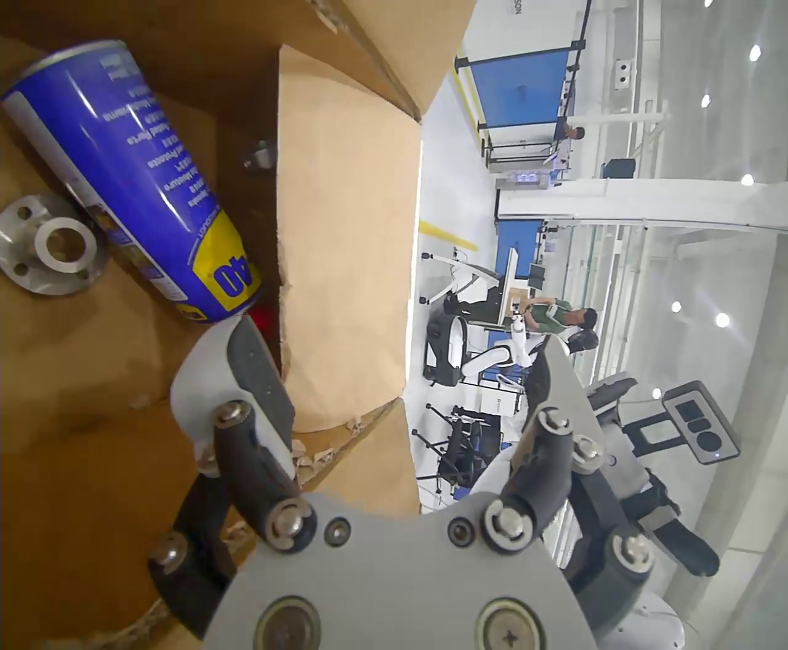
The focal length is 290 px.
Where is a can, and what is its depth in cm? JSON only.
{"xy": [113, 175], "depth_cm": 13.6}
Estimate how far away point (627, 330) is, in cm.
559.7
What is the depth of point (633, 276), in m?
5.481
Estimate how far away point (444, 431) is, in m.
3.735
